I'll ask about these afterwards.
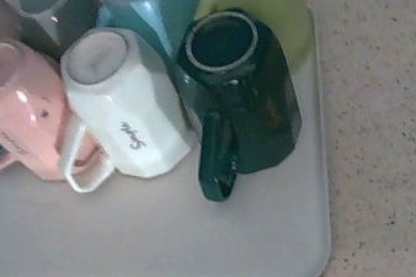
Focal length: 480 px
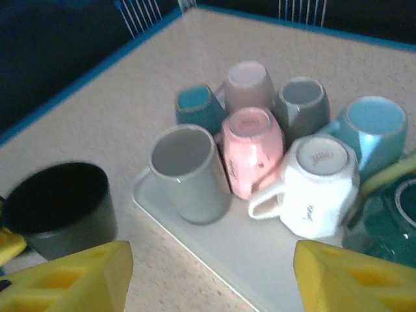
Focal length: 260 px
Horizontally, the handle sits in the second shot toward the right.
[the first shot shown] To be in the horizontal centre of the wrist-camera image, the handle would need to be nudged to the right.
